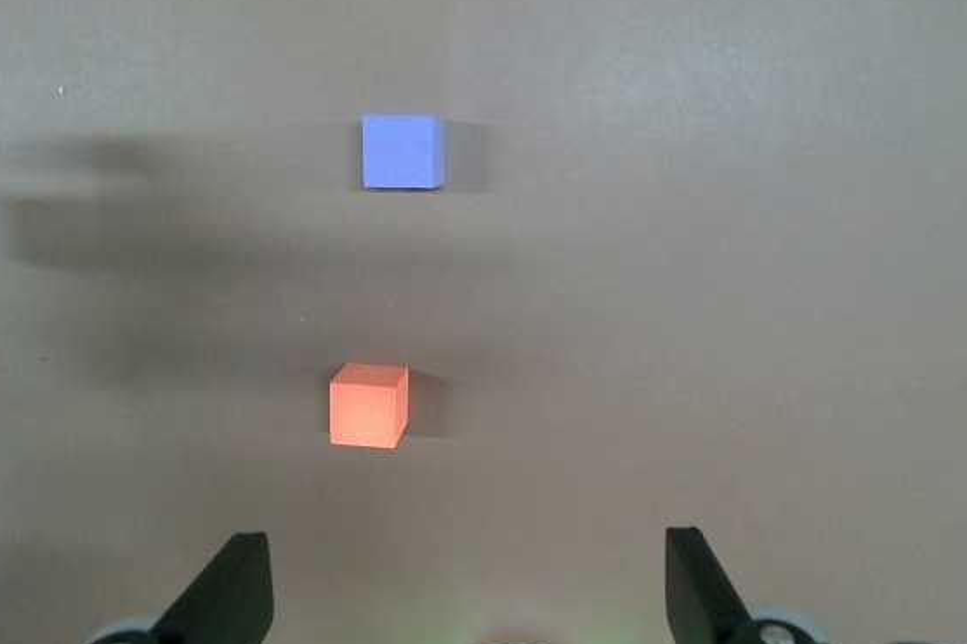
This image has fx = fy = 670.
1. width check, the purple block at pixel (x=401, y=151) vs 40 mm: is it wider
Yes
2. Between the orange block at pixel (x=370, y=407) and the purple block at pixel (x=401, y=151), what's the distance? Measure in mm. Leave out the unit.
232
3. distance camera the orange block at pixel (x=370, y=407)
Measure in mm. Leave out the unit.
617
